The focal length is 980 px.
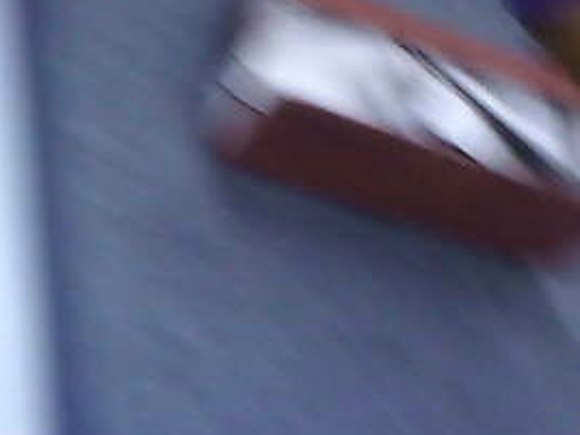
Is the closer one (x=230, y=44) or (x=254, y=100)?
(x=254, y=100)

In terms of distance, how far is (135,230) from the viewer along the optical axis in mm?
357

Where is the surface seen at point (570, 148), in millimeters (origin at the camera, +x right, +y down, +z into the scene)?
(122, -31, 445)

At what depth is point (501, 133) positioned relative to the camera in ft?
1.450

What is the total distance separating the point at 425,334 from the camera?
40.0 cm

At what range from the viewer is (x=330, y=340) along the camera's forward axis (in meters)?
0.377

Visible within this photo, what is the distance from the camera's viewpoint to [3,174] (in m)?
0.366

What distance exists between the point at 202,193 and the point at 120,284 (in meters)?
0.057

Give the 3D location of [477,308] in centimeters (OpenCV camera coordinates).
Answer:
(7.5, 3.6, 41.9)

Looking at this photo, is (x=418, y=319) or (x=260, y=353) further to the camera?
(x=418, y=319)

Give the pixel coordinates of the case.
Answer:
(405, 130)

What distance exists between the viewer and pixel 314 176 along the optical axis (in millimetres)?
397

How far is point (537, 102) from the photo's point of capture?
453 mm

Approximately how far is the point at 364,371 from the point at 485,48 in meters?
0.164

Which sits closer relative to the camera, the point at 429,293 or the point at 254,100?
the point at 254,100

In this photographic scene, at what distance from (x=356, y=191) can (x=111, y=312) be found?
12.0cm

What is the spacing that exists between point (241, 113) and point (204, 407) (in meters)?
0.109

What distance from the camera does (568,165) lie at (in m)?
0.440
